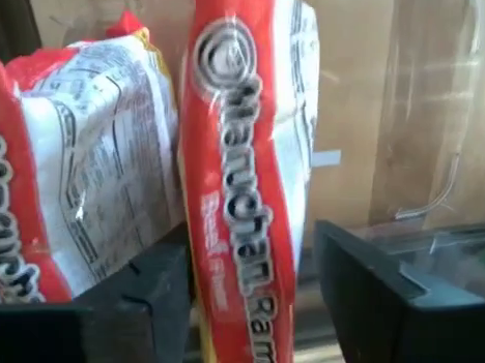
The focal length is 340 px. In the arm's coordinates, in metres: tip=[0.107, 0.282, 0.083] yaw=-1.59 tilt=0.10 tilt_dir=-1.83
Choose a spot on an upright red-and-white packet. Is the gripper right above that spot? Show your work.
Upright red-and-white packet: at (241, 187)
Going straight down, the gripper lands at: (260, 233)
Offset right in the picture ≈ -0.008 m
Offset up in the picture ≈ 0.025 m
Picture right, in the arm's axes = (cos(yaw), sin(yaw)) = (cos(-1.59), sin(-1.59)) = (-0.019, -1.000)
Picture up, in the arm's axes = (-sin(yaw), cos(yaw)) = (1.000, -0.019)
Move = offset right × picture right + offset up × picture up = -0.008 × (-0.019, -1.000) + 0.025 × (1.000, -0.019) = (0.025, 0.008) m
Target = tip + move = (0.107, 0.282) + (0.025, 0.008) = (0.132, 0.290) m
Distance to move = √(0.025² + 0.008²) = 0.026 m
Lined up (within 0.02 m)? 0.026 ≥ 0.02, so no
